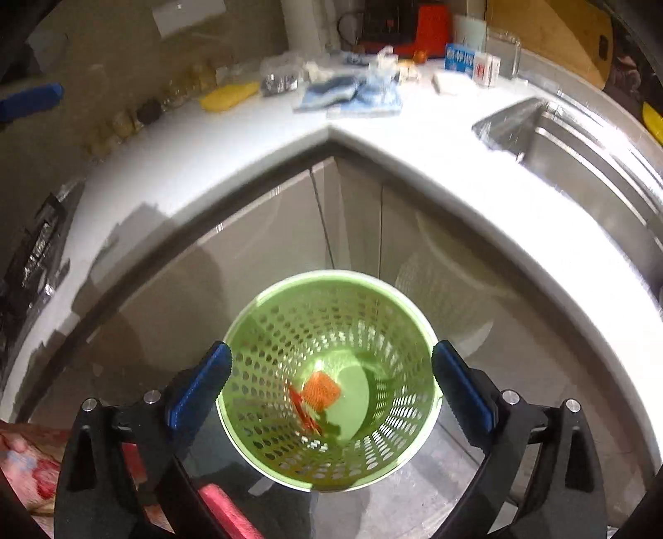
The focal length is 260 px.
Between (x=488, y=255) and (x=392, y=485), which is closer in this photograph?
(x=488, y=255)

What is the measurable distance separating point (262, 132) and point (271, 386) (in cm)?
38.6

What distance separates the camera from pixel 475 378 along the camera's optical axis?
0.073m

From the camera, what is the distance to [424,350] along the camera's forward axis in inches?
10.77

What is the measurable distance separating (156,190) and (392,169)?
262mm

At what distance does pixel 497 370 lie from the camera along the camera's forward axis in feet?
0.847

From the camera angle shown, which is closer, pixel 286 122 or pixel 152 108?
pixel 286 122

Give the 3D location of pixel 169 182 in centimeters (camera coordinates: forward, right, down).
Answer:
(24.1, -18.6, -10.6)

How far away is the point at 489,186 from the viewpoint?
0.169 metres

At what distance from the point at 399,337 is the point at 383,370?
0.175 m

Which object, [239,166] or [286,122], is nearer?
[239,166]

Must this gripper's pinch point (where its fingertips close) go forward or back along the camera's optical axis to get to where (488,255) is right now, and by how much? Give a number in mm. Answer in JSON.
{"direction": "forward", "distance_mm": 48}

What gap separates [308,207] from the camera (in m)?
0.333

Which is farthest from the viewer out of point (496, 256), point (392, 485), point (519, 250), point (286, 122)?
point (392, 485)

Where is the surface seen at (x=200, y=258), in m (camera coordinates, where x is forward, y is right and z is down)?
(0.267, -0.148, -0.018)

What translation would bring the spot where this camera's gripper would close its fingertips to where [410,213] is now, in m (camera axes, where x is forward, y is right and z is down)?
(0.115, 0.079, -0.097)

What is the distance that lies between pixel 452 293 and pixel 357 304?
5.52 inches

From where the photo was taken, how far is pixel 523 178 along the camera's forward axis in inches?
6.69

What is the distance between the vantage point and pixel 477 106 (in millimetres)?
251

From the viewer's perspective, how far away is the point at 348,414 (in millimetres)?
465

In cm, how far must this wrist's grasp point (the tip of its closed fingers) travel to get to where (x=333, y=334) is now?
33.9

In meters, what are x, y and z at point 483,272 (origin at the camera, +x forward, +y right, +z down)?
(0.197, 0.136, -0.001)

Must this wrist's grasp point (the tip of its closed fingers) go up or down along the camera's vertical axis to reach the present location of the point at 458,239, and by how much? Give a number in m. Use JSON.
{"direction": "up", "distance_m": 0.066}

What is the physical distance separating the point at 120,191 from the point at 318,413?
539 mm

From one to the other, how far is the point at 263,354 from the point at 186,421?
32.7 centimetres

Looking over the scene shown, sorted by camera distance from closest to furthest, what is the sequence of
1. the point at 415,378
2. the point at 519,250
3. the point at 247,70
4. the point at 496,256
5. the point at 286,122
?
the point at 519,250 < the point at 496,256 < the point at 286,122 < the point at 415,378 < the point at 247,70

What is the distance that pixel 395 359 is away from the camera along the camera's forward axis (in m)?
0.400
